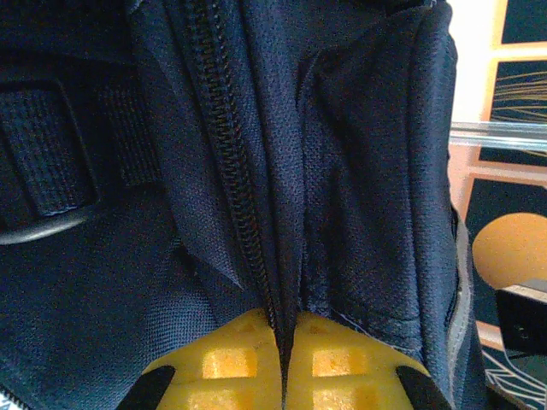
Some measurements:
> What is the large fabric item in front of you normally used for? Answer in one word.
Carrying
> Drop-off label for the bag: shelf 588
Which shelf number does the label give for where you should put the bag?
Shelf 588
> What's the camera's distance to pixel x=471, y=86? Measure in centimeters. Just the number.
65.2
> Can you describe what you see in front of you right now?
A dark navy fabric bag with a long zipper and a buckled strap fills most of my view. My two gripper fingers are at the bottom, close to the fabric along the zipper. On the right, behind the bag, there is a patterned surface with dark panels, pale orange bands and a round orange shape.
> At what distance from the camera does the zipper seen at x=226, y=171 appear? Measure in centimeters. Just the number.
8.4
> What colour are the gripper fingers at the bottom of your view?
The gripper fingers are yellow.
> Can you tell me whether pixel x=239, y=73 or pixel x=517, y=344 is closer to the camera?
pixel x=239, y=73
